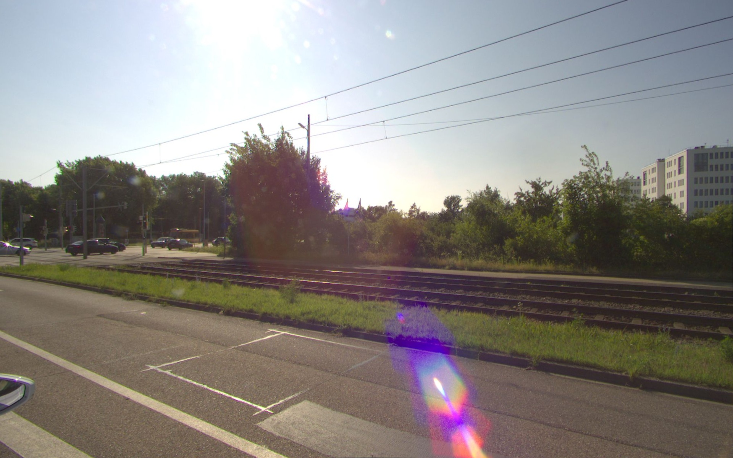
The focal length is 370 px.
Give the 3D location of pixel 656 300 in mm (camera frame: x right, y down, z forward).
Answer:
(8116, 1735, 10496)

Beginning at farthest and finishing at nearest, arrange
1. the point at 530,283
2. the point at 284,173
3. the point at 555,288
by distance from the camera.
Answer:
the point at 284,173 > the point at 530,283 > the point at 555,288

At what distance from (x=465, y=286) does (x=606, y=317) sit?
5868 mm

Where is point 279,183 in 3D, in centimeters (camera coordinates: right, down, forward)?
(-678, -395, 2904)

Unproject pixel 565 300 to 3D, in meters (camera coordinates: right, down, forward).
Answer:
(5.46, 1.71, 10.33)

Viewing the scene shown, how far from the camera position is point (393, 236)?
2654 cm

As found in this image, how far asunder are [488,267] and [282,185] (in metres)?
16.9

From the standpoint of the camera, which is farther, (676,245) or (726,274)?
(676,245)

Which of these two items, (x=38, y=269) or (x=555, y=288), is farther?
(x=38, y=269)

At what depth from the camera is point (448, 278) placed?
15.3m

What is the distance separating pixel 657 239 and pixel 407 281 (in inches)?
474

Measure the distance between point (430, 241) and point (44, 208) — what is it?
92046 millimetres

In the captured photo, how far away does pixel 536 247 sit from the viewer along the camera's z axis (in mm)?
20599

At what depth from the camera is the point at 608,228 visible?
1777 cm

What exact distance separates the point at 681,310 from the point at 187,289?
1267cm

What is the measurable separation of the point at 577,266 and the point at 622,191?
3958 mm

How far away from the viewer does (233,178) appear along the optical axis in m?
33.0

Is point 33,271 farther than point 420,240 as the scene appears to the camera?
No

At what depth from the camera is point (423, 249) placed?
2380 cm

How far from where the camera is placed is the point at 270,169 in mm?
29363

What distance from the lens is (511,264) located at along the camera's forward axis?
20.5 metres

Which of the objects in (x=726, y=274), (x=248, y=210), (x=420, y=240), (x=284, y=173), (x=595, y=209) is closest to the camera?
(x=726, y=274)

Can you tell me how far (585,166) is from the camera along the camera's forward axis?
1807 centimetres
